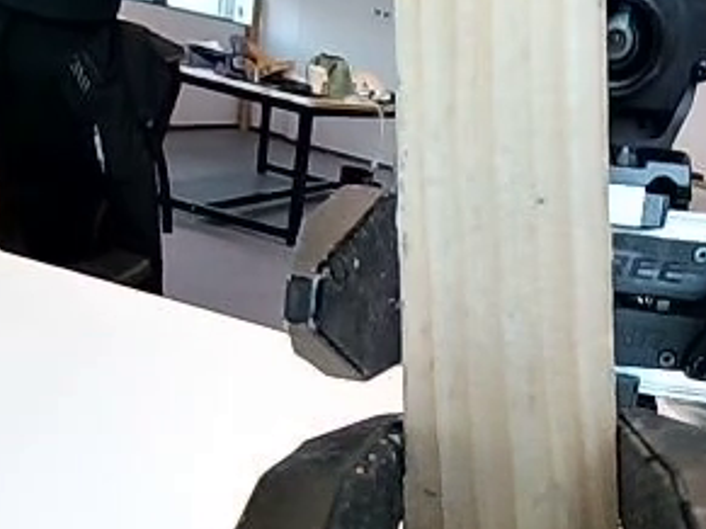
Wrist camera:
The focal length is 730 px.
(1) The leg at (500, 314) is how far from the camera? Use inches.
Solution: 3.7 in
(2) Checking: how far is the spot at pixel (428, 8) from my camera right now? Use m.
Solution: 0.101 m
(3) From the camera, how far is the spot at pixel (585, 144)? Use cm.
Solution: 9.4 cm
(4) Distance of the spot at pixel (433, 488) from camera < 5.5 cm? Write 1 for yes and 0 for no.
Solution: 0
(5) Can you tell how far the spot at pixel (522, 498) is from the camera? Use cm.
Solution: 8.8 cm
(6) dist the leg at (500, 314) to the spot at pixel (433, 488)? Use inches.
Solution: 1.0 in
